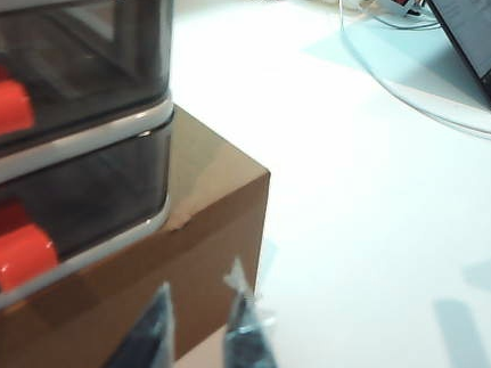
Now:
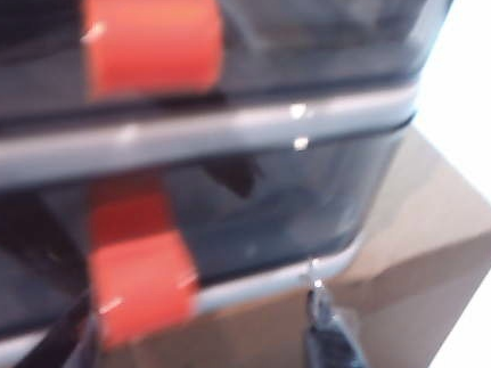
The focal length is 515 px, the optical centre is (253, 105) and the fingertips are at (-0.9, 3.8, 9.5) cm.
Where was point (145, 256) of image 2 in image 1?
[21, 234]
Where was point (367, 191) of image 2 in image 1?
[160, 173]
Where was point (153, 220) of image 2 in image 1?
[19, 218]
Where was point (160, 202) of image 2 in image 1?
[21, 207]
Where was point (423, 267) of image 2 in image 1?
[216, 212]
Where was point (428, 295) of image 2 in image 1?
[228, 231]
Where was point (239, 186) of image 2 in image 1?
[75, 189]
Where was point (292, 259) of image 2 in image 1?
[123, 227]
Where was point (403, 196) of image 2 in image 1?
[198, 173]
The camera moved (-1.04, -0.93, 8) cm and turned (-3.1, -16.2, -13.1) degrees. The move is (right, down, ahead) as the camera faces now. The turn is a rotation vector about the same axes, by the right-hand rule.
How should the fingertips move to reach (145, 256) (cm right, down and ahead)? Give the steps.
Match in image 1: (21, 234)
Lens distortion: small
Corrected for the turn = (21, 234) rotated by (3.1, 16.2, 13.1) degrees = (163, 160)
Parallax in y = 160 - 256 = -96 px
Pixels from centre = 160 - 105 = 55 px
Depth = (focal length * move down - pixels from centre * move ahead) / parallax = (515 * (-0.93) - 55 * 8) / (-96) = (-478.95 - 440) / (-96) = -918.95 / (-96) = 9.6 cm
Right of the camera = (x - centre x) * depth / focal length = (145 - 253) * 9.6 / 515 = -2.0 cm
Down from the camera = (y - centre y) * depth / focal length = (256 - 105) * 9.6 / 515 = 2.8 cm
From the fingertips = (right, down, depth) - fingertips = (-2.0, 2.8, 9.6) - (-0.9, 3.8, 9.5) = (-1.1, -1.0, 0.1) cm
Is that point where the fingertips would close? maybe
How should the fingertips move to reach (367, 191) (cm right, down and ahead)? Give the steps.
Match in image 1: (160, 173)
Lens distortion: small
Corrected for the turn = (160, 173) rotated by (3.1, 16.2, 13.1) degrees = (296, 138)
Parallax in x = 296 - 367 = -71 px
Pixels from centre = 296 - 253 = 43 px
Depth = (focal length * move right - pixels from centre * move ahead) / parallax = (515 * (-1.04) - 43 * 8) / (-71) = (-535.6 - 344) / (-71) = -879.6 / (-71) = 12.4 cm
Right of the camera = (x - centre x) * depth / focal length = (367 - 253) * 12.4 / 515 = 2.7 cm
Down from the camera = (y - centre y) * depth / focal length = (191 - 105) * 12.4 / 515 = 2.1 cm
From the fingertips = (right, down, depth) - fingertips = (2.7, 2.1, 12.4) - (-0.9, 3.8, 9.5) = (3.6, -1.7, 2.9) cm
Is that point where the fingertips would close? no
